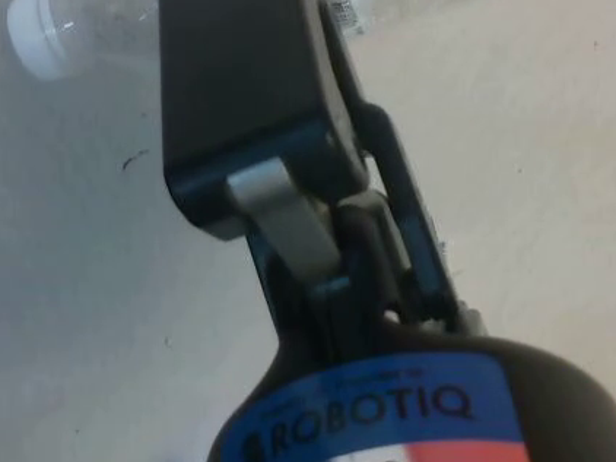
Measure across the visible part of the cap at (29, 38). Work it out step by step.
True size ≈ 1.7 cm
Opposite edges: (13, 44), (57, 31)
Size in the image = √((57 - 13)² + (44 - 31)²) = 46 px
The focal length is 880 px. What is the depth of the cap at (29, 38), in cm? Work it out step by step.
Distance = focal length · true size / size in the image = 880 · 1.7 / 46 = 32.5 cm
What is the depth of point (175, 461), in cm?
55.2
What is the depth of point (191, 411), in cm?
52.1
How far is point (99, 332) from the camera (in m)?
0.47
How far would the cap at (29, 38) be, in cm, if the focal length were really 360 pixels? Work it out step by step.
Distance = focal length · true size / size in the image = 360 · 1.7 / 46 = 13.3 cm
